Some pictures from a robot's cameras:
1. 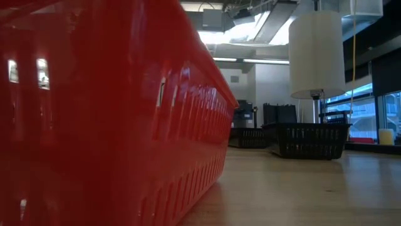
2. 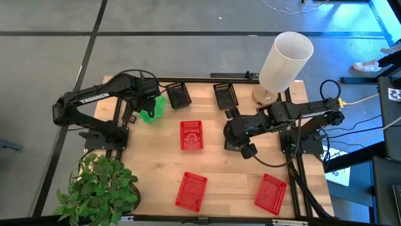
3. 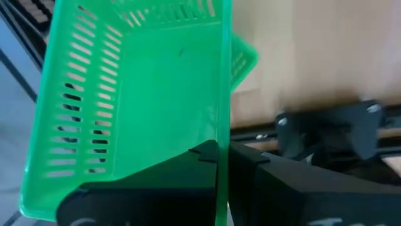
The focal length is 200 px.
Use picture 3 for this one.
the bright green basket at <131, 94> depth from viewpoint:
188 mm
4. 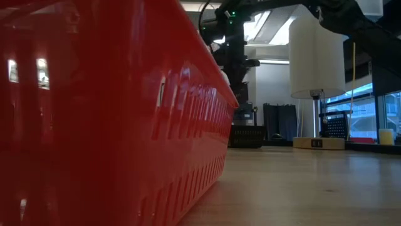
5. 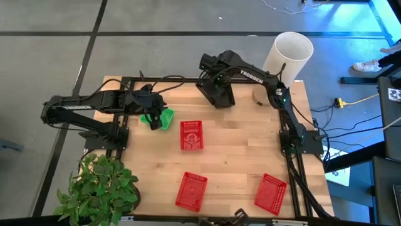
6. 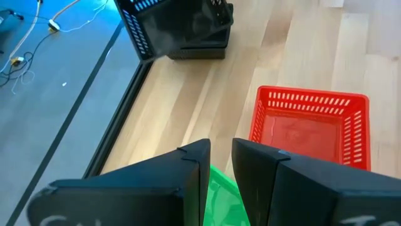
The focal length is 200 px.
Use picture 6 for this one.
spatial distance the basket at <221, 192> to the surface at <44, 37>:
2811 mm
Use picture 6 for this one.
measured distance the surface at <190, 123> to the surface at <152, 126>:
83 mm
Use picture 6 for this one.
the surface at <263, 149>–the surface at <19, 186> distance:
2082 mm
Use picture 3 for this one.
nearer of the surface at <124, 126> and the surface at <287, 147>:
the surface at <124, 126>
